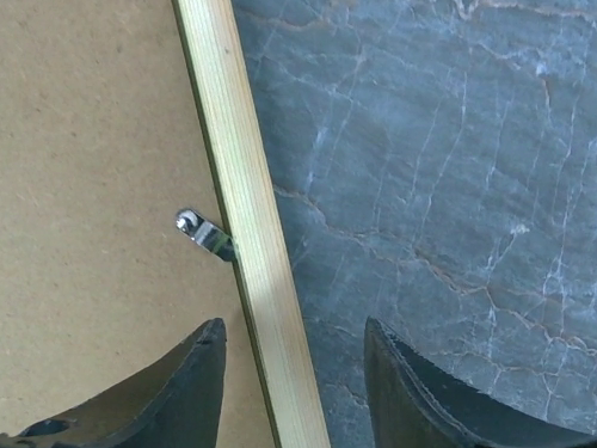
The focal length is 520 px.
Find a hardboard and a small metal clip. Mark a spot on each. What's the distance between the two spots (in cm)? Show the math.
Hardboard: pixel (4, 280), depth ≈ 15.9 cm
Small metal clip: pixel (194, 225), depth ≈ 16.4 cm
Offset across the image ≈ 6.1 cm
Depth offset = 16.4 − 15.9 = 0.5 cm
Distance = √(offset across the image² + depth offset²) = √(6.1² + 0.5²) = 6.1 cm
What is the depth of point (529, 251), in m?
0.19
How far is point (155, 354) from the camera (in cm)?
16.7
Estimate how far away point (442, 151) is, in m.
0.18
